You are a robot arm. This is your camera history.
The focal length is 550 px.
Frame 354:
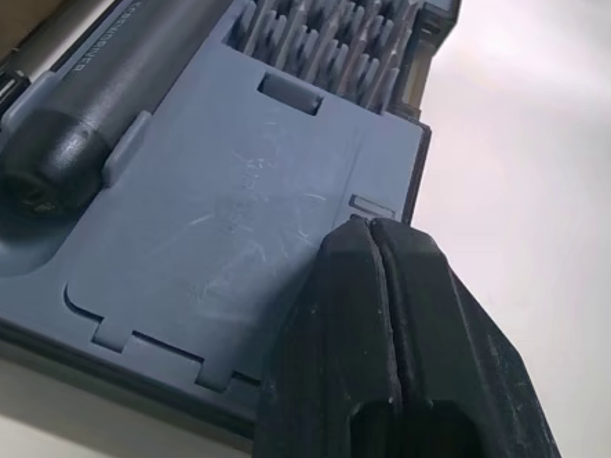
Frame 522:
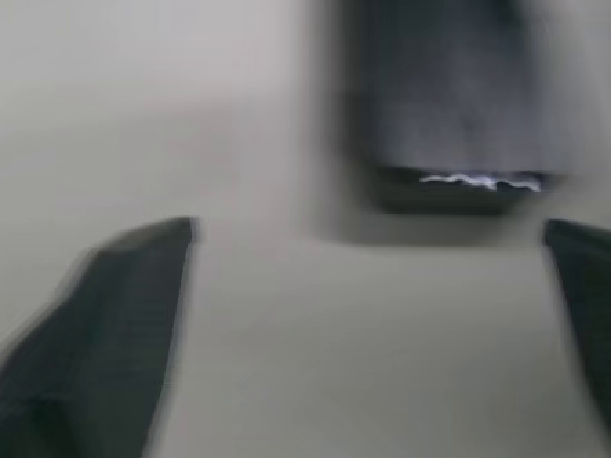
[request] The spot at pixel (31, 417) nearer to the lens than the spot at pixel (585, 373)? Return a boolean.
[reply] true
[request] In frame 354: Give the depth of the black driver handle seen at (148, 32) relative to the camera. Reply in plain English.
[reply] I'd estimate 4.2 in.
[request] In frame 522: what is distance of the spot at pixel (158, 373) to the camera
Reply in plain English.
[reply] It's roughly 3.2 in from the lens.
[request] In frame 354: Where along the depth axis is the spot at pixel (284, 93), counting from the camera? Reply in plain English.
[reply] 4.7 in.
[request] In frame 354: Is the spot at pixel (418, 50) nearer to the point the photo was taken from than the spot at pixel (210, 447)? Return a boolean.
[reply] false
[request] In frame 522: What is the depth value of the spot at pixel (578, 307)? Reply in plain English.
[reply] About 3.5 in from the camera.
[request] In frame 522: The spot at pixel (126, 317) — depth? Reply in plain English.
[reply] The spot at pixel (126, 317) sits about 2.8 in away.
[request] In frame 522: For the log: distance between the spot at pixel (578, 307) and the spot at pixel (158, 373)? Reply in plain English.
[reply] Somewhere around 2.7 in.
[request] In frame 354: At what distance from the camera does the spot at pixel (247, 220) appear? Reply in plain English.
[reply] Looks like 3.9 in.
